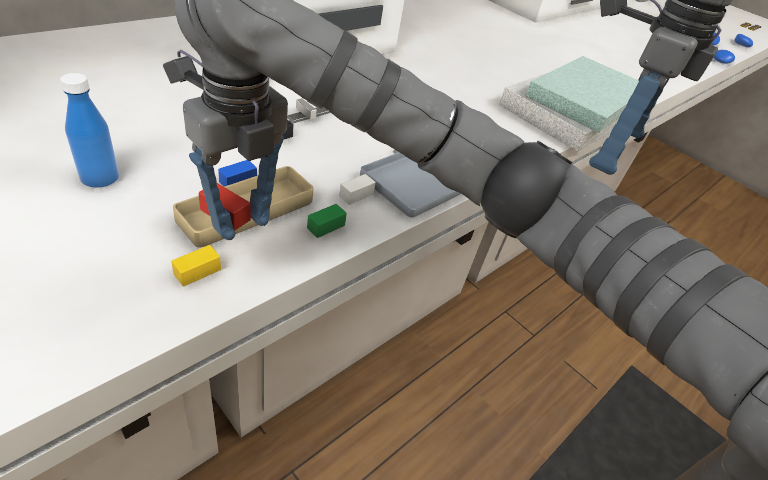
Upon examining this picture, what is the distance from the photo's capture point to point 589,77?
130.1 cm

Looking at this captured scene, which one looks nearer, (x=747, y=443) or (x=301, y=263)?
(x=747, y=443)

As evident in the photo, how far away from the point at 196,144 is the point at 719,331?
1.576 ft

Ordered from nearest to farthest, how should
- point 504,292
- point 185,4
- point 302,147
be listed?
point 185,4, point 302,147, point 504,292

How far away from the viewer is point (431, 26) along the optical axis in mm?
1640

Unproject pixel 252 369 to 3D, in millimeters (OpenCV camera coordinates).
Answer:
(-331, 326, 1283)

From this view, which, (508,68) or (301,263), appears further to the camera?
(508,68)

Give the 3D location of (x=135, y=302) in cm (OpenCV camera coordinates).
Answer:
(-33.7, 8.5, 69.1)

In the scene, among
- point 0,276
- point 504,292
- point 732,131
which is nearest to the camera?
point 0,276

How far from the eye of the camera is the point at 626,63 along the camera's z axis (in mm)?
1682

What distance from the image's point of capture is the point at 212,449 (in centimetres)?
139.6

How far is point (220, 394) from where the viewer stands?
4.794ft

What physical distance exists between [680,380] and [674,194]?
134.3 cm

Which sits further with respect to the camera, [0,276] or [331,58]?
[0,276]

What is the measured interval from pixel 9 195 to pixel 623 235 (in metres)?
0.872

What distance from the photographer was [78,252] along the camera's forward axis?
737 millimetres

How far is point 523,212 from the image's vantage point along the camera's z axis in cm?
49.7

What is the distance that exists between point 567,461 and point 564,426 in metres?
0.124

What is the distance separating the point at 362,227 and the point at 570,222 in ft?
1.540

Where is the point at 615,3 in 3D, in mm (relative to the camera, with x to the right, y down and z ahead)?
(288, -294, 633)

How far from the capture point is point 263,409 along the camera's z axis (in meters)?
1.440

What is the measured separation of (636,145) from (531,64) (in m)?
1.210

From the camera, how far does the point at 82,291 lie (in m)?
0.690
